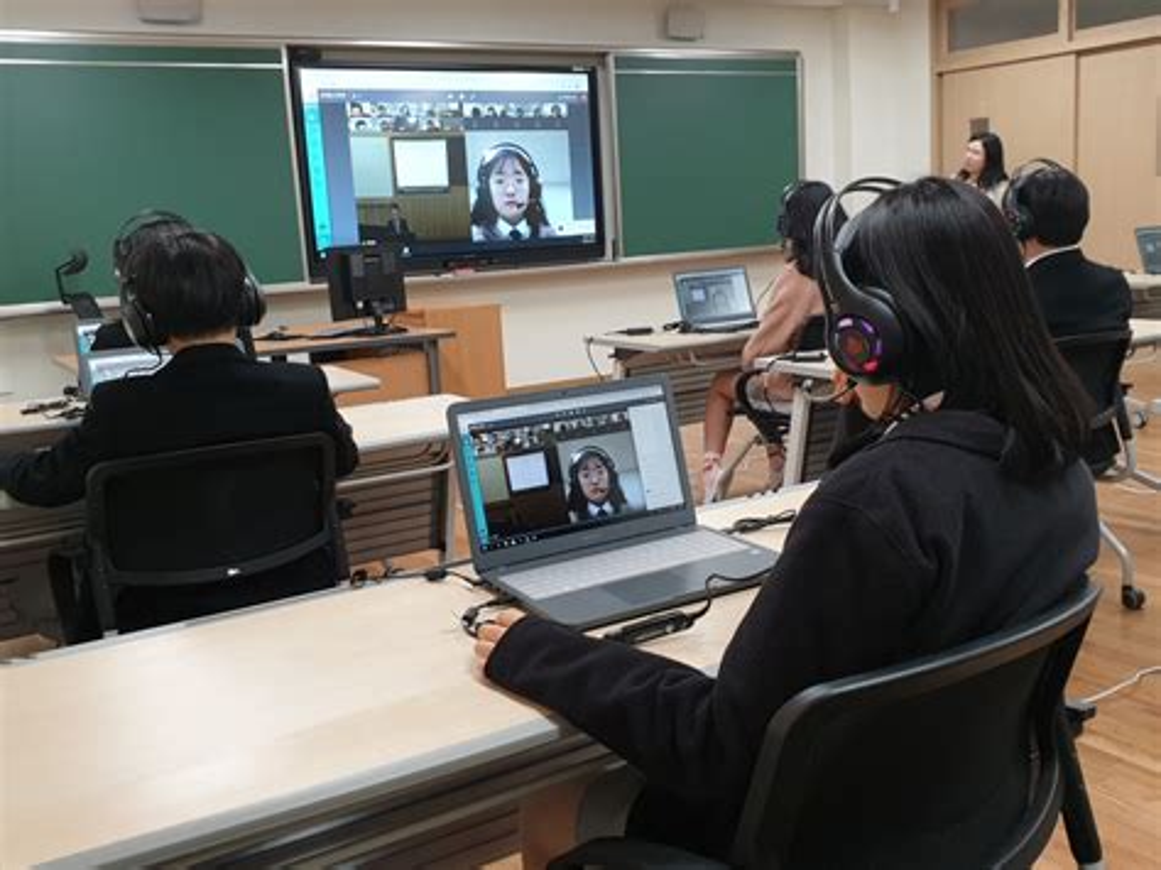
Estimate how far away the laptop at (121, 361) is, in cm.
321.9
